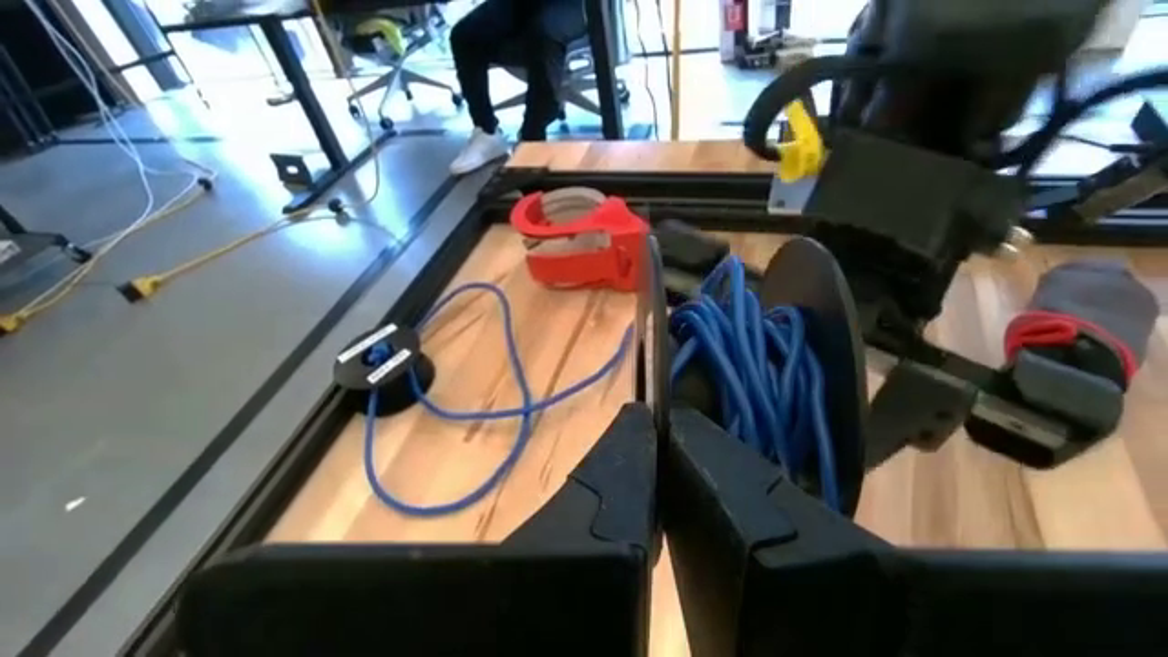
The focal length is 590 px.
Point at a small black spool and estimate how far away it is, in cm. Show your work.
Location: (367, 380)
Edge pixels: (363, 333), (401, 410)
Size in pixels = sqrt((401 - 363)**2 + (410 - 333)**2) = 86 px
True size ~ 6.9 cm
Depth = focal length * true size / size in pixels = 590 * 6.9 / 86 = 47.3 cm
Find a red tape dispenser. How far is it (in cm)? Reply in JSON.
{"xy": [586, 234], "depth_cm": 48.3}
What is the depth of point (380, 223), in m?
2.623
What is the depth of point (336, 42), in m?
3.183
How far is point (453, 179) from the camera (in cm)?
284.4
